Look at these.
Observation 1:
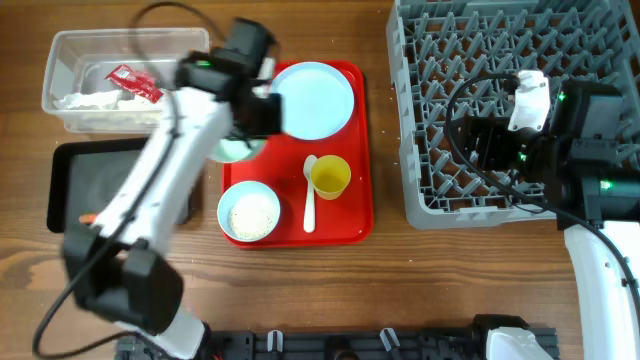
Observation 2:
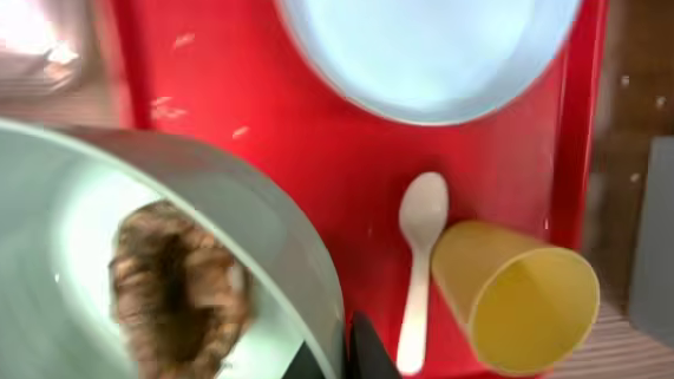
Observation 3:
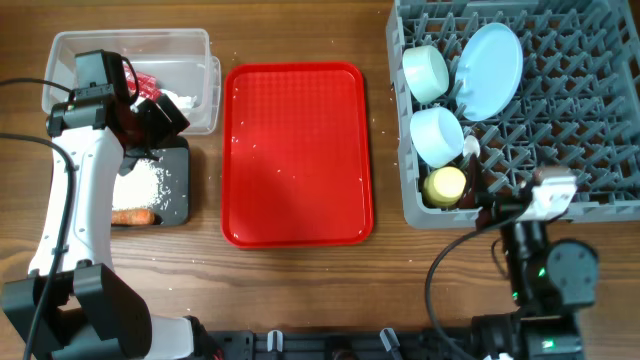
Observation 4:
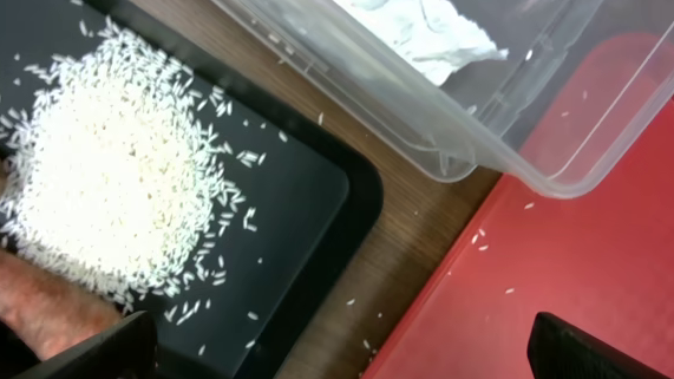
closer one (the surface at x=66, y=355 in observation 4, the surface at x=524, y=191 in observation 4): the surface at x=66, y=355 in observation 4
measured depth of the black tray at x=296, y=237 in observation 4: 0.234 m
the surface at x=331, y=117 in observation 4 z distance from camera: 0.230 m
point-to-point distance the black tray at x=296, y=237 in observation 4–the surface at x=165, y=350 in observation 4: 0.103 m
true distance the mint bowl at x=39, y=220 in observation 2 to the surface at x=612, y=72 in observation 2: 0.332 m
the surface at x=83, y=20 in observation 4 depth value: 0.201 m
